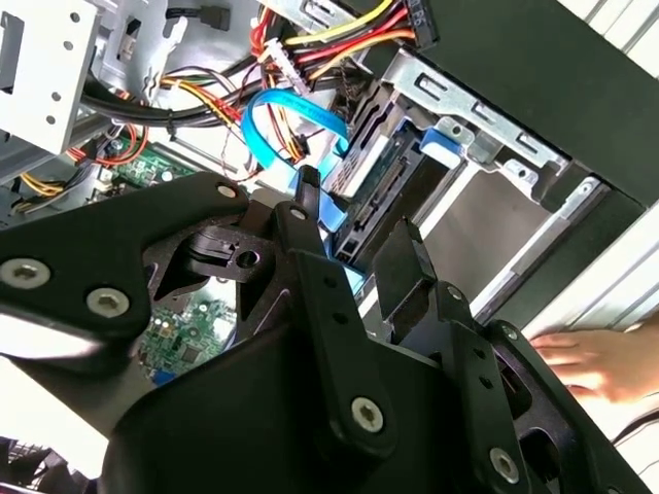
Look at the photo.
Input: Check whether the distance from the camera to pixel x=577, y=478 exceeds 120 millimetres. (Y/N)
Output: N
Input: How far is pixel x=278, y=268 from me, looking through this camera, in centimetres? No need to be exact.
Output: 10
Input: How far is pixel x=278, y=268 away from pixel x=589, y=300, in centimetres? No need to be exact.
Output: 41
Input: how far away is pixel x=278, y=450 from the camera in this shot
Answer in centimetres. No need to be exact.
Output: 6
